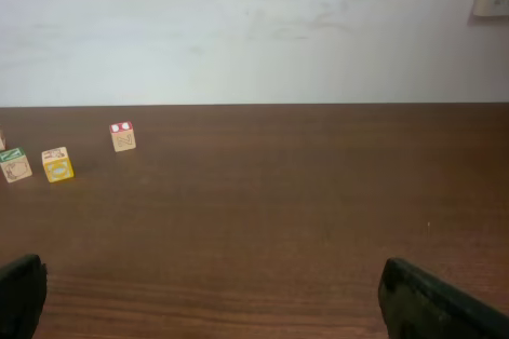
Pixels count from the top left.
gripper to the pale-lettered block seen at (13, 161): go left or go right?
Left.

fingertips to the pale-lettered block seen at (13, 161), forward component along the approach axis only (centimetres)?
31.4cm.

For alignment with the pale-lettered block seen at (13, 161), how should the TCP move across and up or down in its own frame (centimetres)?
Left 24.9cm, then down 12.8cm.

